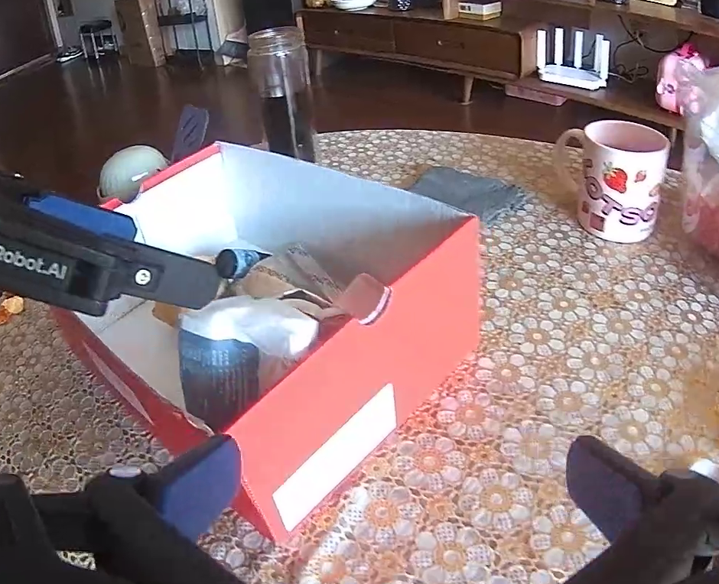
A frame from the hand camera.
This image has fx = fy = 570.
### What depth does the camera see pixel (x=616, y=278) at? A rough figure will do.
0.46 m.

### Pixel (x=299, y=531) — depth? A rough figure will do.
0.31 m.

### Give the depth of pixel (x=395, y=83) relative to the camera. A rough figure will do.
2.34 m.

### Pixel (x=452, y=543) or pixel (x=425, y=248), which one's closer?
Pixel (x=452, y=543).

